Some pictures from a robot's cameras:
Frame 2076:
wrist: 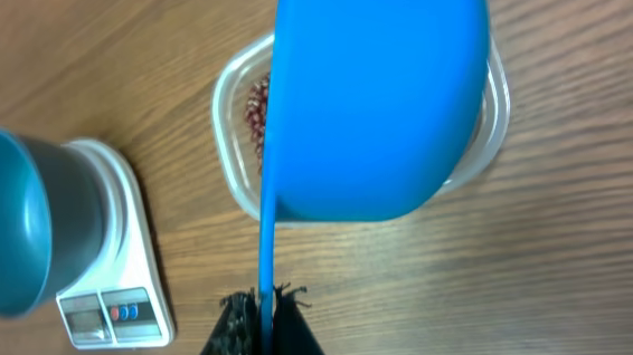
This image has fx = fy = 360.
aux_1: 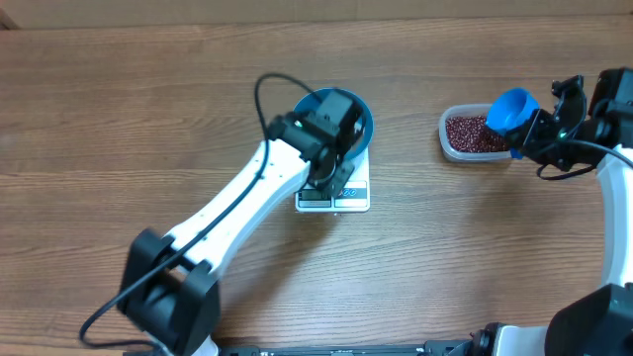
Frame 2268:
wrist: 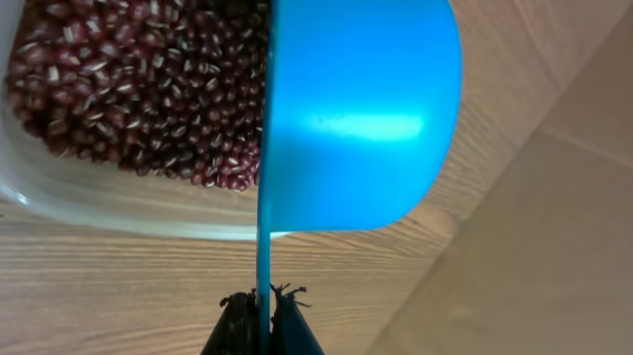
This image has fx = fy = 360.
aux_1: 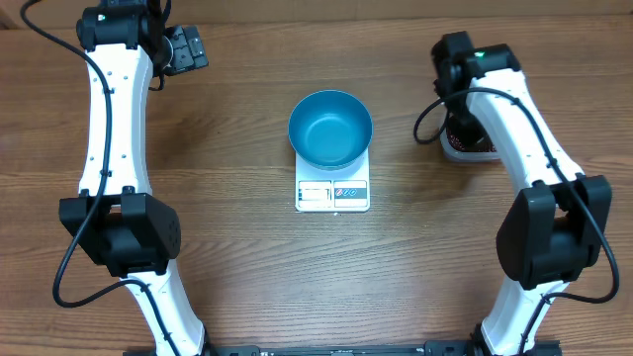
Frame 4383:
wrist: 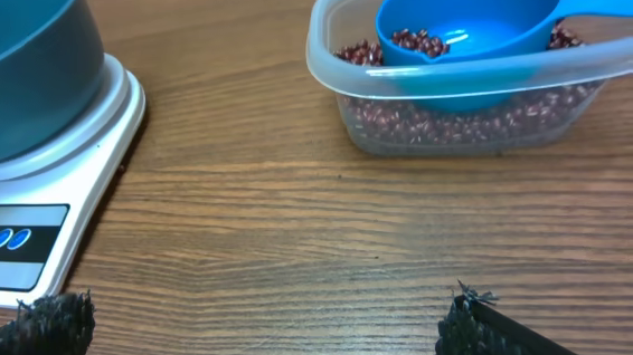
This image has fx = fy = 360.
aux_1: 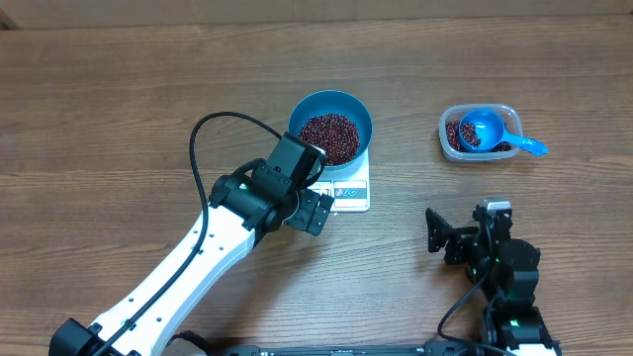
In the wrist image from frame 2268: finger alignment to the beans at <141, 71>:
4.9 centimetres to the left / 5.2 centimetres up
